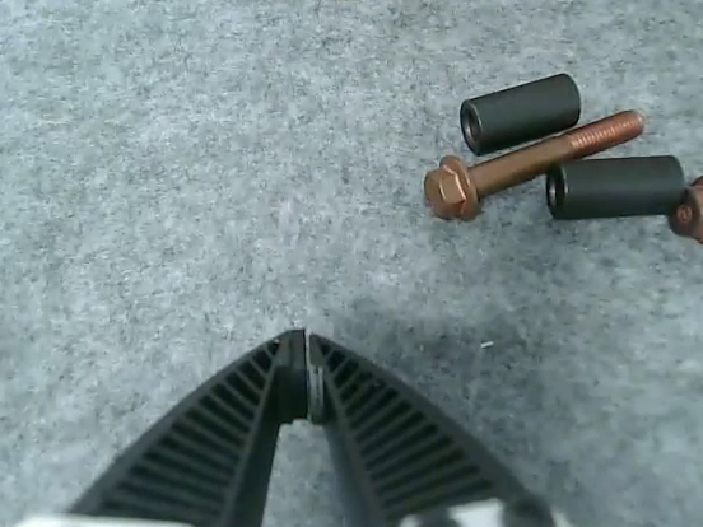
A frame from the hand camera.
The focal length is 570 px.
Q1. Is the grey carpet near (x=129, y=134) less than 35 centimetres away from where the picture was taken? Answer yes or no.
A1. yes

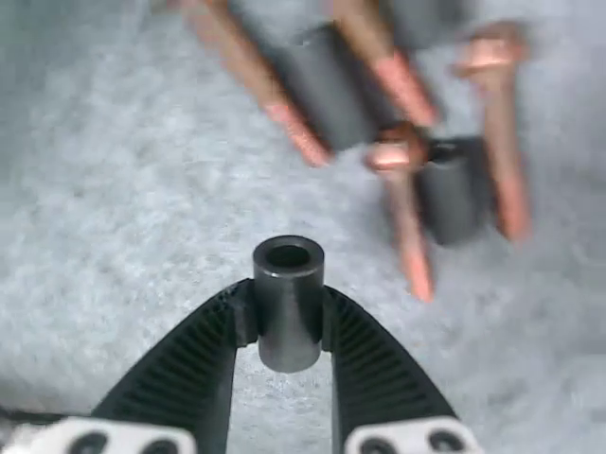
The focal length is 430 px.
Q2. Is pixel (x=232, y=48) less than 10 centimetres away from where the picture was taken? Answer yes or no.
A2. no

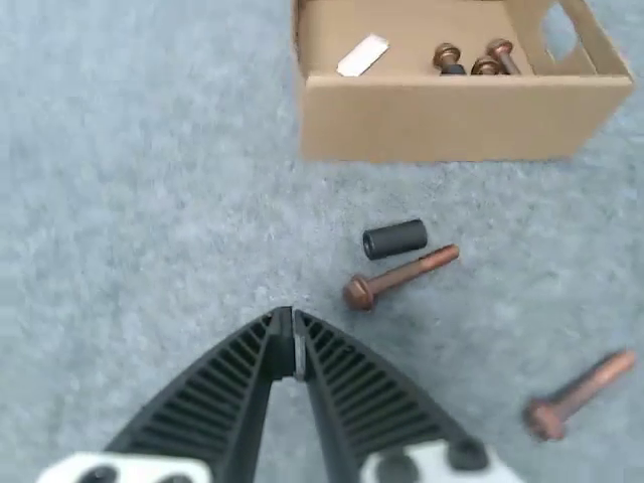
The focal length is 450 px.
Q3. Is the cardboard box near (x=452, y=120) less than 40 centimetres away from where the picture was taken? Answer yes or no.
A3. yes

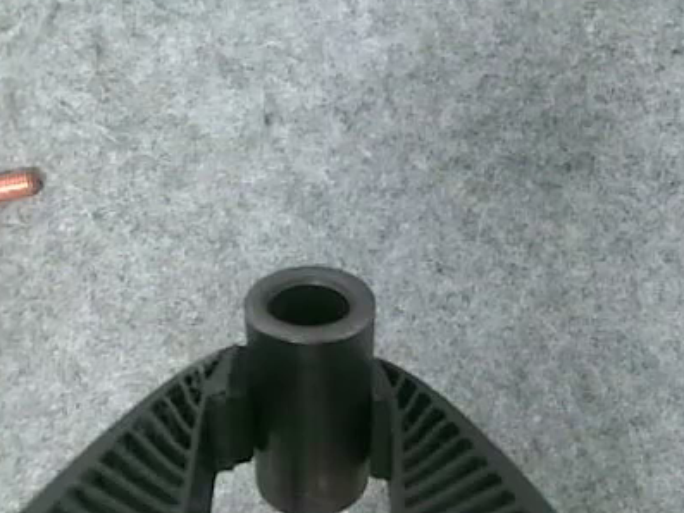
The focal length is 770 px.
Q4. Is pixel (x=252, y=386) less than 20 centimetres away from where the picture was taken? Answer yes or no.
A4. yes

